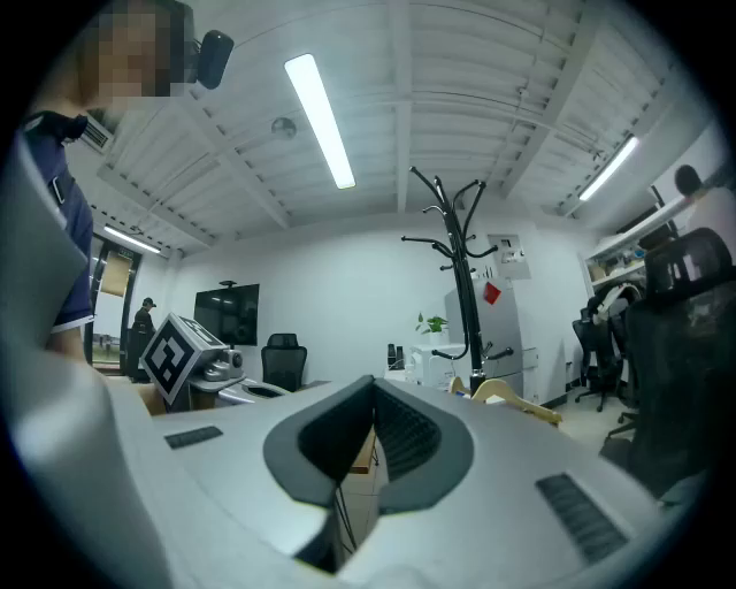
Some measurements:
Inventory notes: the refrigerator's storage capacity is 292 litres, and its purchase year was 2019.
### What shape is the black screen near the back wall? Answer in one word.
Rectangular

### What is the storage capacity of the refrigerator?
292 litres

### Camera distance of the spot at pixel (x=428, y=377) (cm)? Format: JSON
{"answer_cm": 85}

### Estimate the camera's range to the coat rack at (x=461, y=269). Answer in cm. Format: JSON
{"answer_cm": 52}

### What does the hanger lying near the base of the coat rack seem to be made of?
Light-coloured wood

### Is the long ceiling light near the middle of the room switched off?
No, it's on

